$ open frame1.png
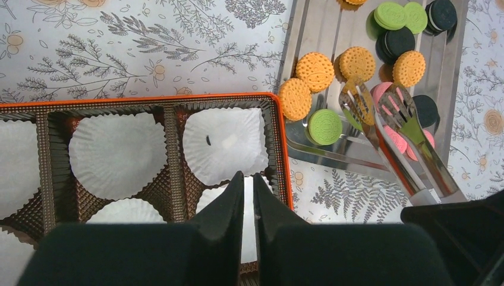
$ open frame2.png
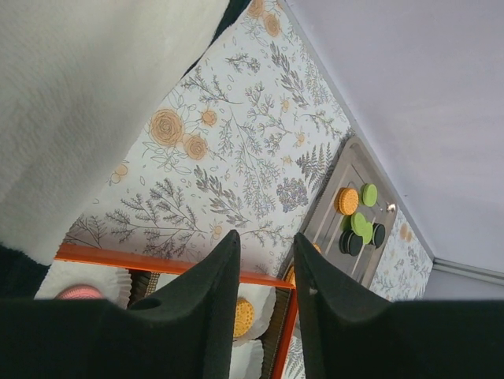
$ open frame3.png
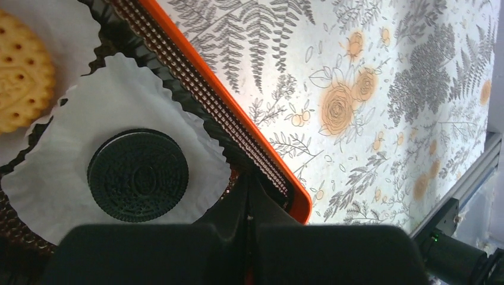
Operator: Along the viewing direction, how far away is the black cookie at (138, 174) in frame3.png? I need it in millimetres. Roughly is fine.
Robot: ~132mm
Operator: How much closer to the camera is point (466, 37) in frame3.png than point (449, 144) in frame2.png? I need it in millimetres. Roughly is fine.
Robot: 224mm
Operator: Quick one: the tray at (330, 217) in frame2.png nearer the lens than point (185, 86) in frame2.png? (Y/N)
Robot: N
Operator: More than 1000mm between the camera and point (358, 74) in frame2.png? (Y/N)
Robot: N
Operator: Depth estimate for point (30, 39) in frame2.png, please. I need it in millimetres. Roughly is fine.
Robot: ~75mm
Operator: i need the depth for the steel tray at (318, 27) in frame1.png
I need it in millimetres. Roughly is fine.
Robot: ~331mm
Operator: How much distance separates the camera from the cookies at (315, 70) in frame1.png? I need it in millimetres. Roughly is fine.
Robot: ~313mm
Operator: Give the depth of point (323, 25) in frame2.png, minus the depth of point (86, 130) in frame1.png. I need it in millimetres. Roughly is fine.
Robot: 231mm
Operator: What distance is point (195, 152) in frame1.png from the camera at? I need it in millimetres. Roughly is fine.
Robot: ~280mm
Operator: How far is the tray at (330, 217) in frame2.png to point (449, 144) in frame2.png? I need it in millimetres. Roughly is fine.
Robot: ~236mm
